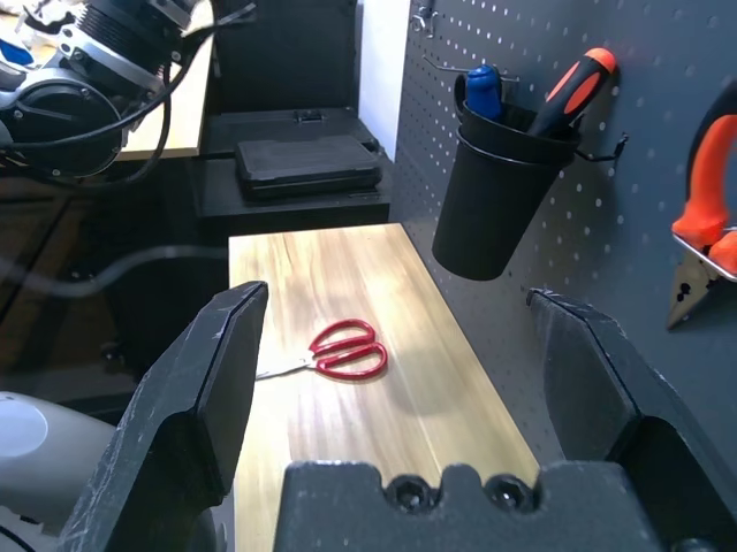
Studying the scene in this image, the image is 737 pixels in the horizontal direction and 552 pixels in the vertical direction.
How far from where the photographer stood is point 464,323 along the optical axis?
0.58 m

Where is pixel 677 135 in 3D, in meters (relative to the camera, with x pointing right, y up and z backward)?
(0.184, 0.083, -0.267)

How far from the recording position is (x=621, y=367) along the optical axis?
0.289 ft

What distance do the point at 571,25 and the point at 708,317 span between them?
0.758 ft

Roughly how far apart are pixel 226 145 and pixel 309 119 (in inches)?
13.84

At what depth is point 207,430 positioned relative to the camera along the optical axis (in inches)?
3.12

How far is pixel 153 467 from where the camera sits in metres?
0.07

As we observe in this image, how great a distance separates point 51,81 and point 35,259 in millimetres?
1561

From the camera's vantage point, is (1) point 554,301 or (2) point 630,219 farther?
(2) point 630,219

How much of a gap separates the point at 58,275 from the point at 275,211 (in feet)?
3.13

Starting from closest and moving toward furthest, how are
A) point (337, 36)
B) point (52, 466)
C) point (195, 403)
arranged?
1. point (195, 403)
2. point (52, 466)
3. point (337, 36)

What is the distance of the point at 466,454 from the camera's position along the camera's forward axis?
0.45 meters

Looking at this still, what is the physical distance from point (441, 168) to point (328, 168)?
1.683ft

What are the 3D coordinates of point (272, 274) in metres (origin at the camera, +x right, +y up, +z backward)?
(-0.131, 0.003, -0.658)

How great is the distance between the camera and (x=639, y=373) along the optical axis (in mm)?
87

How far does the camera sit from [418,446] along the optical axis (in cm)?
45.3

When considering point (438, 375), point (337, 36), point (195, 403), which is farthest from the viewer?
point (337, 36)

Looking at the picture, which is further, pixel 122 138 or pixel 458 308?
pixel 458 308

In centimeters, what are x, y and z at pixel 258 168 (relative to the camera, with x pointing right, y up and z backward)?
(-24.2, 24.9, -104.9)

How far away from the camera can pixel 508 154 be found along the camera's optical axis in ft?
0.93

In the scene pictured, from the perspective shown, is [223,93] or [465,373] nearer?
[465,373]

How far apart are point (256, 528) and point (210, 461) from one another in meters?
0.35

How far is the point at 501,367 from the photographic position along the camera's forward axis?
1.642 feet
